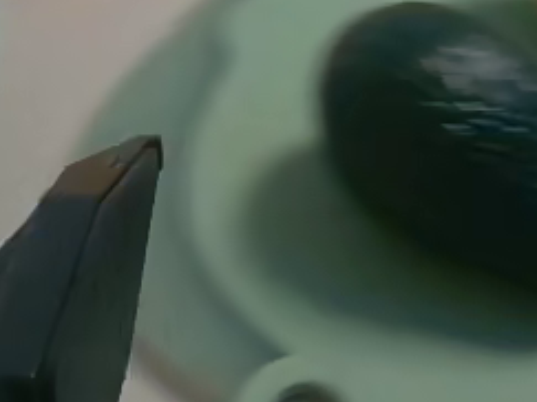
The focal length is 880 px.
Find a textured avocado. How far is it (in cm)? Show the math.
Position in the image: (451, 138)
Edge pixels: (420, 242), (535, 69)
Apparent span = sqrt((535 - 420)^2 + (242 - 69)^2) = 208 px
Real span ≈ 4.8 cm
Distance = focal length * real span / apparent span = 880 * 4.8 / 208 = 20.3 cm
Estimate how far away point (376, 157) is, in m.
0.198
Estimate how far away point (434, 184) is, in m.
0.193
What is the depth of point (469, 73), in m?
0.195
